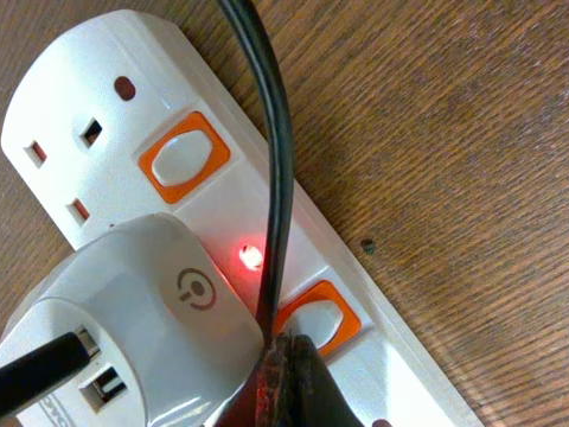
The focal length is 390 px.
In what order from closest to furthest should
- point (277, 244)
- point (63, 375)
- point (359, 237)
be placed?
1. point (63, 375)
2. point (277, 244)
3. point (359, 237)

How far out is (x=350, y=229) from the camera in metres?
0.117

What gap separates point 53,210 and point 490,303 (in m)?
0.133

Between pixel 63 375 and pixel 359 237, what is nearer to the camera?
pixel 63 375

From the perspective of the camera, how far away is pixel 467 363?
112mm

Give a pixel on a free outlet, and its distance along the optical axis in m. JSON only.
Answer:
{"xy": [72, 155], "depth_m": 0.114}

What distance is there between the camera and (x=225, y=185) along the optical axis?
0.100 metres

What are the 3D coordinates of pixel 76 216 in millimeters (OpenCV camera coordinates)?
(-64, 1, 119)

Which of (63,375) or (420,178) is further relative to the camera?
(420,178)

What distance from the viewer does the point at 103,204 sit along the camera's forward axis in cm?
11.3

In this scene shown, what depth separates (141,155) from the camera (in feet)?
0.343

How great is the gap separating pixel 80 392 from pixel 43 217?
0.118 metres

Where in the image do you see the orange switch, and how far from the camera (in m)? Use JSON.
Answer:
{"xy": [314, 313], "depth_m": 0.097}

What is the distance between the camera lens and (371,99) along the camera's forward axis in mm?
106

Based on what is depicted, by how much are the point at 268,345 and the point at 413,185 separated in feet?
0.191

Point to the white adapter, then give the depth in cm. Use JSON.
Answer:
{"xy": [144, 320], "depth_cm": 7.5}

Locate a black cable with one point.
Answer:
(280,142)

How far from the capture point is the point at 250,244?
0.099 meters

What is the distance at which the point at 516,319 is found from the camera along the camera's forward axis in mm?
105

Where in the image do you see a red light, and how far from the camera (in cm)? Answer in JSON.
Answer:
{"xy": [250, 254], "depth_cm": 10.0}

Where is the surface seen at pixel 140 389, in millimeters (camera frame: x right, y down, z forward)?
(-27, 33, 72)

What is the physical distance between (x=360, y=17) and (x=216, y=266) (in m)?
0.076
